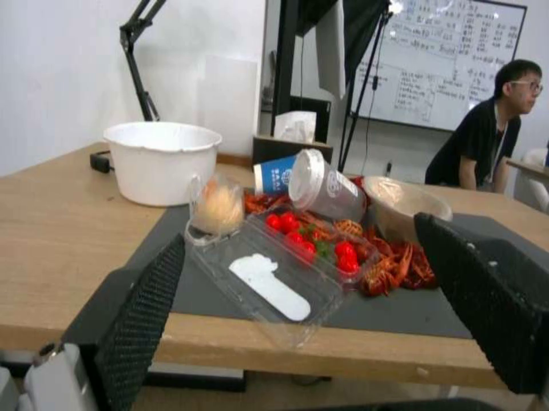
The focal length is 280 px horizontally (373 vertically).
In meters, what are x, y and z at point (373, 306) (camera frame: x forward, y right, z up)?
(0.346, 0.122, -0.089)

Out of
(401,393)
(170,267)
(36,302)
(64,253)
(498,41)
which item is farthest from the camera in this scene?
(498,41)

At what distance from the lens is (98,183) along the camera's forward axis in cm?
57.4

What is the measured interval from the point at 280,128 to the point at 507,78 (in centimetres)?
173.5

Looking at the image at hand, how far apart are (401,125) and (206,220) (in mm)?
2737

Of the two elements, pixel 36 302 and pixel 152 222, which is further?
pixel 152 222

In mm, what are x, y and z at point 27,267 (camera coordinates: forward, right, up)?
(328, -298, -50)

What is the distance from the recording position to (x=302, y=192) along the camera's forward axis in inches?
18.56

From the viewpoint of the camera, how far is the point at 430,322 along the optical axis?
33.3 centimetres

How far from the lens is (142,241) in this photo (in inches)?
16.16

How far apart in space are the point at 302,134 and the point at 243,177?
201mm

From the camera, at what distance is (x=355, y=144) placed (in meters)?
2.963

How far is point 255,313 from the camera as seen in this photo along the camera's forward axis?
0.302 m

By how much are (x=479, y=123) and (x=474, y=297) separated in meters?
2.103

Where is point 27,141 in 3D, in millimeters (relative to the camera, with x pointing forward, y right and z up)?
(837, -763, 162)

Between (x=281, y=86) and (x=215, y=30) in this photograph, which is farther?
(x=281, y=86)

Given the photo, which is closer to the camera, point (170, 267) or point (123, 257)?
point (170, 267)

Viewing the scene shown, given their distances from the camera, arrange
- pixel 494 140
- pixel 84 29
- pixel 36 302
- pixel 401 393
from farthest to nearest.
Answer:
pixel 494 140
pixel 401 393
pixel 84 29
pixel 36 302

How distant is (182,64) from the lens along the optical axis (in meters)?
0.799

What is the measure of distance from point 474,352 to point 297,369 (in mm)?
196

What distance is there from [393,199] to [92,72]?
0.857 metres

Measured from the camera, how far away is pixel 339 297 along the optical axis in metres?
0.322

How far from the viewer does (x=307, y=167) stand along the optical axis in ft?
1.545
